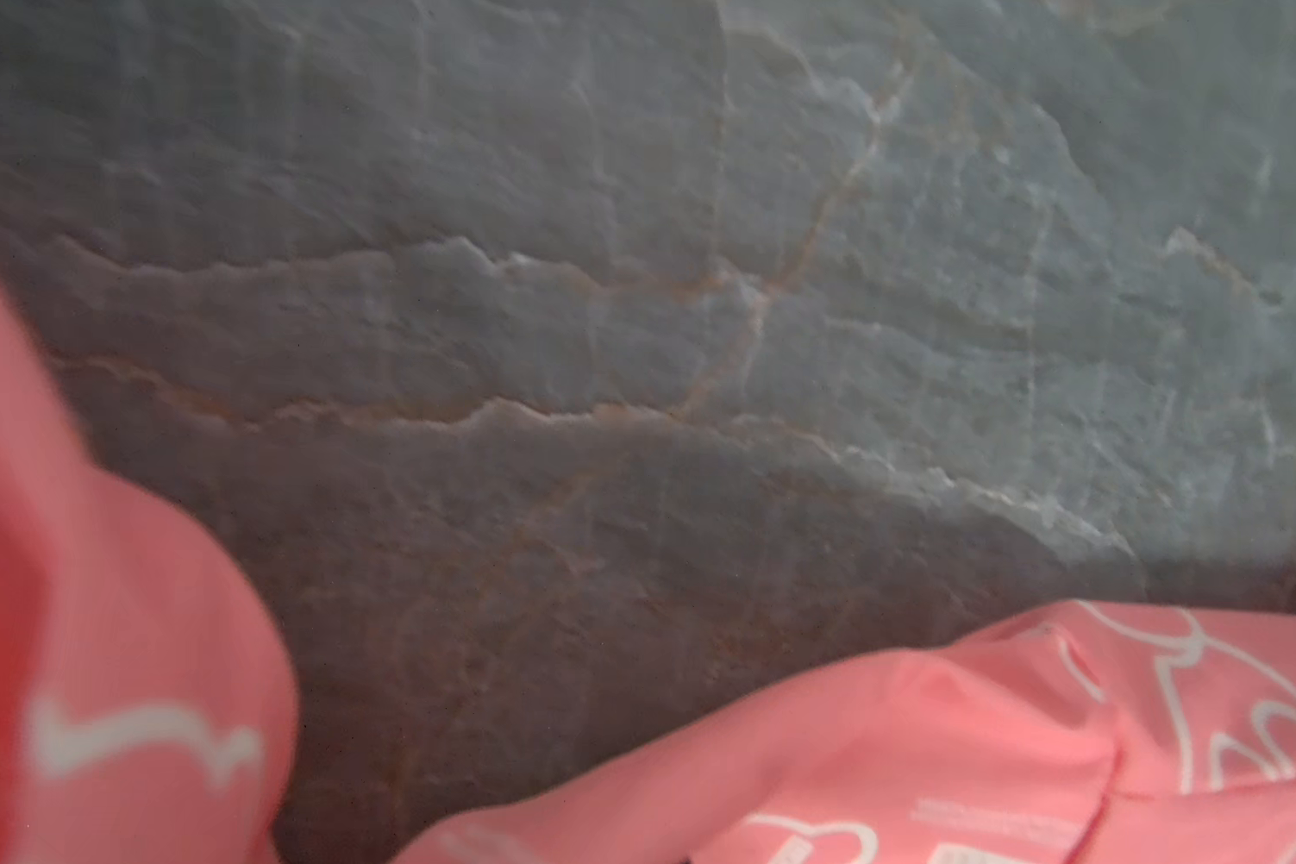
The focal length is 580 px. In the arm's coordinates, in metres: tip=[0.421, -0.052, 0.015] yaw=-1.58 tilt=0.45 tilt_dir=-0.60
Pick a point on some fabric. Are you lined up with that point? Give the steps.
Fabric: pixel (1108, 807)
Where the gripper would land: (616, 796)
Error right in the image ~ 0.087 m
Error up in the image ~ -0.005 m
Image right, in the arm's axes = (cos(yaw), sin(yaw)) = (cos(-1.58), sin(-1.58)) = (-0.009, -1.000)
Image up, in the arm's axes = (-sin(yaw), cos(yaw)) = (1.000, -0.009)
Move = error right * image right + error up * image up = 0.087 * (-0.009, -1.000) + (-0.005) * (1.000, -0.009) = (-0.006, -0.087) m
Goal = tip + move = (0.421, -0.052) + (-0.006, -0.087) = (0.415, -0.139) m
Distance to move = sqrt((-0.006)**2 + (-0.087)**2) = 0.087 m
Lined up (within 0.02 m)? 0.087 >= 0.02, so no
